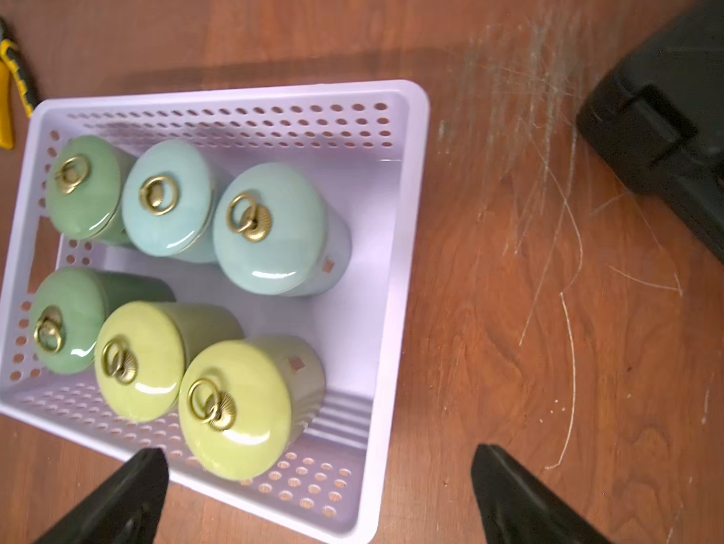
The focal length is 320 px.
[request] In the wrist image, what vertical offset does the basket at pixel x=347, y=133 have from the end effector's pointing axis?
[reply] 7.3 cm up.
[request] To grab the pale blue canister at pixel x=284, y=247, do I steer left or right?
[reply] Left.
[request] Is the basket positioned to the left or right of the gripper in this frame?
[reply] Right.
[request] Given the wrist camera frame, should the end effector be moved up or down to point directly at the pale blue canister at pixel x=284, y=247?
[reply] Up.
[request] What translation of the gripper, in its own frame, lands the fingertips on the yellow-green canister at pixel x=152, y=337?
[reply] 11.2 cm to the left, 3.7 cm down and 11.2 cm forward.
